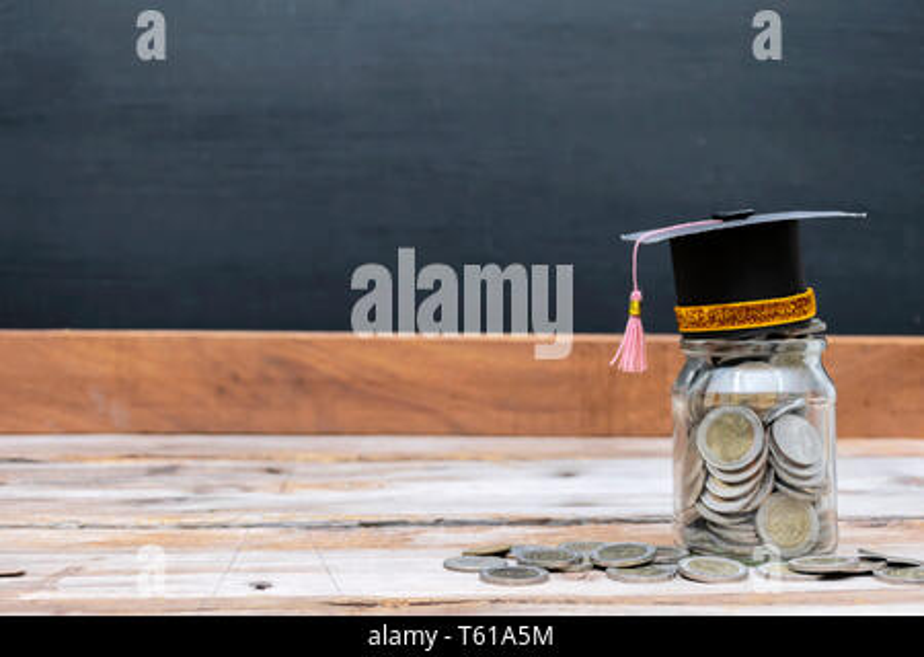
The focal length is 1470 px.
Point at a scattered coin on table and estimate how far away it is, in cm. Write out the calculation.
Position in the image: (713, 569)
Edges: (680, 567), (746, 571)
Apparent size = √((746 - 680)² + (571 - 567)²) = 66 px
Physical size ≈ 2.5 cm
Depth = focal length × physical size / apparent size = 1470 × 2.5 / 66 = 55.7 cm
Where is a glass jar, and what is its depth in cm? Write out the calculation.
Position in the image: (754, 448)
Edges: (750, 339), (760, 559)
Apparent size = √((760 - 750)² + (559 - 339)²) = 220 px
Physical size ≈ 8.5 cm
Depth = focal length × physical size / apparent size = 1470 × 8.5 / 220 = 56.8 cm
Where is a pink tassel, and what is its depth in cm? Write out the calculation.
Position in the image: (635, 327)
Edges: (621, 370), (668, 226)
Apparent size = √((668 - 621)² + (370 - 226)²) = 151 px
Physical size ≈ 6.4 cm
Depth = focal length × physical size / apparent size = 1470 × 6.4 / 151 = 62.3 cm
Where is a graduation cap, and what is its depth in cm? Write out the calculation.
Position in the image: (727, 278)
Edges: (610, 362), (865, 216)
Apparent size = √((865 - 610)² + (362 - 216)²) = 294 px
Physical size ≈ 11.2 cm
Depth = focal length × physical size / apparent size = 1470 × 11.2 / 294 = 56.0 cm
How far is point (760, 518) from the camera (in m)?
0.559
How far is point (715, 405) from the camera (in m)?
0.572
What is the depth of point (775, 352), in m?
0.568
